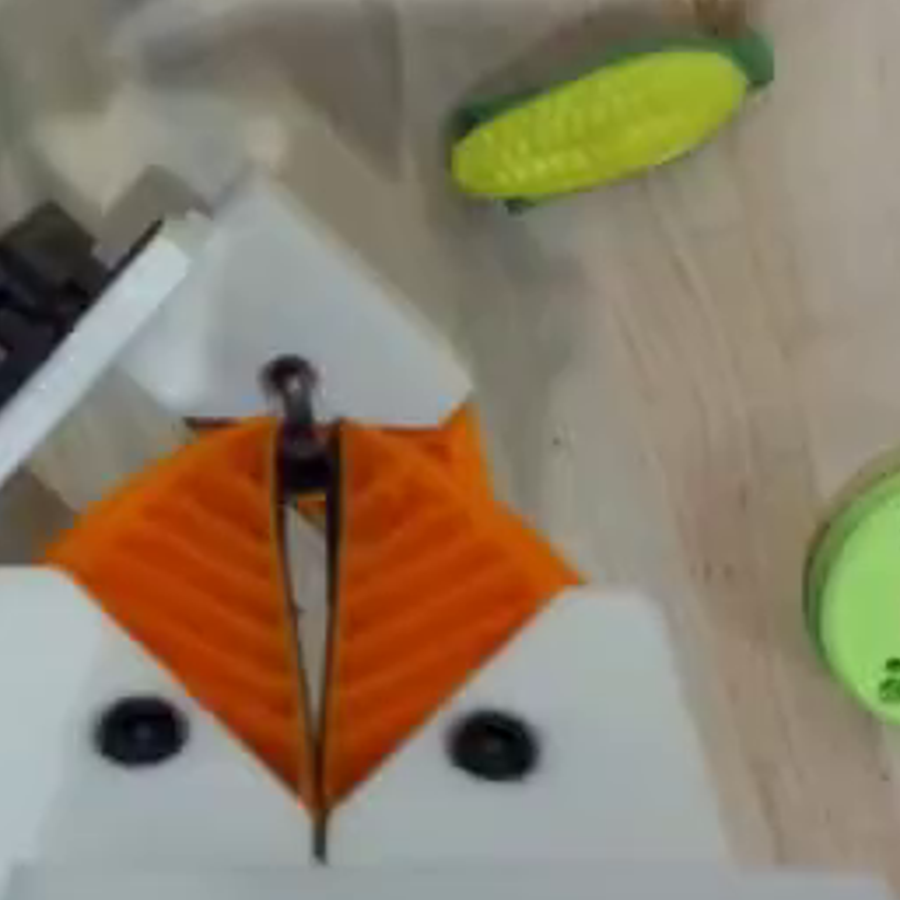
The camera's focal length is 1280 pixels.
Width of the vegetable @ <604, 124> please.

Around 3.5 cm, I'd say.

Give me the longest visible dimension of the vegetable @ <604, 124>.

Roughly 9.5 cm at its longest.

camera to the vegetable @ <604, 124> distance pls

35.6 cm, roughly.

